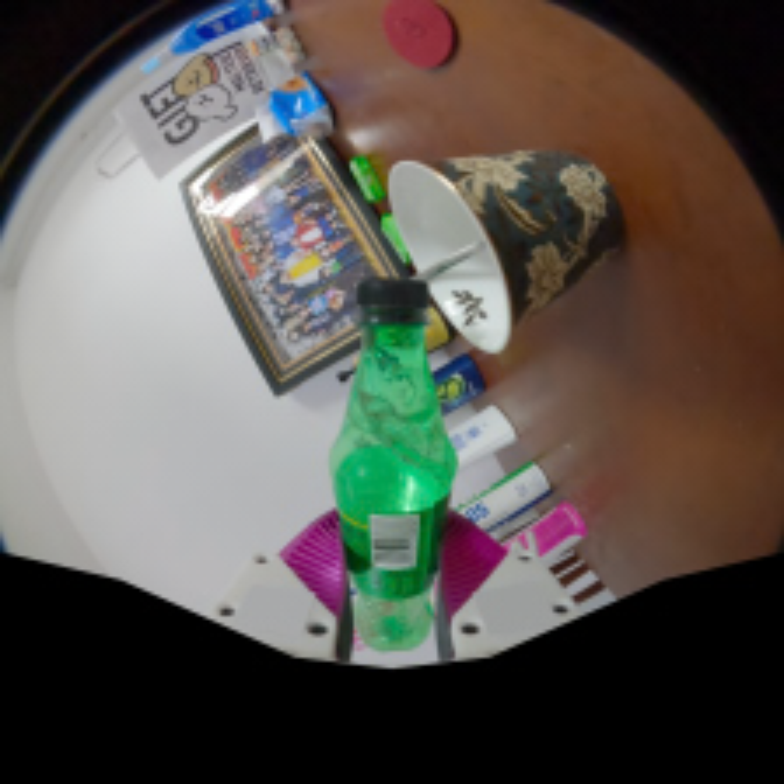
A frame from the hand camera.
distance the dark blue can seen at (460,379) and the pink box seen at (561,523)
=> about 27.4 cm
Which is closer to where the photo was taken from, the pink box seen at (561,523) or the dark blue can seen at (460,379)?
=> the pink box
